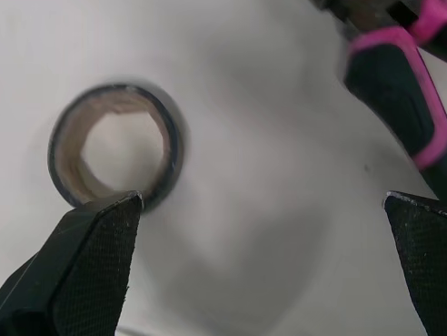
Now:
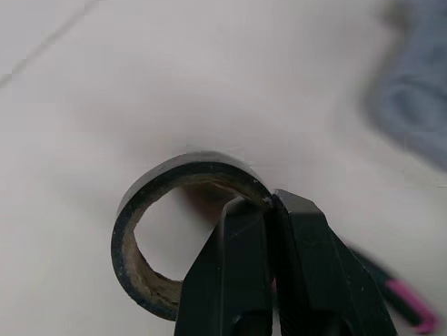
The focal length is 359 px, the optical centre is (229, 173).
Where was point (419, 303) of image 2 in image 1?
out of view
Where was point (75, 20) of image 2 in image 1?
out of view
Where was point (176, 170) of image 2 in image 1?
on the gripper
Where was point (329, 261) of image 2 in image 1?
on the gripper
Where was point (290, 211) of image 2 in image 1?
on the gripper
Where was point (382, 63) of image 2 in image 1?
out of view
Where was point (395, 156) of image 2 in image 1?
out of view
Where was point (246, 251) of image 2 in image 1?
on the gripper
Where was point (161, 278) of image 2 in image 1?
on the gripper
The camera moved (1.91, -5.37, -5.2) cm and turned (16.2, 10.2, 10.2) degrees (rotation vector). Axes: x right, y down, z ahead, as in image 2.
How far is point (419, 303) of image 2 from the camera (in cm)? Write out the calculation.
Match in image 1: out of view, so can't triangulate
Estimated depth ≈ 17.0 cm
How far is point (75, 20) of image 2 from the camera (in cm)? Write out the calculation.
Match in image 1: out of view, so can't triangulate
Estimated depth ≈ 23.3 cm
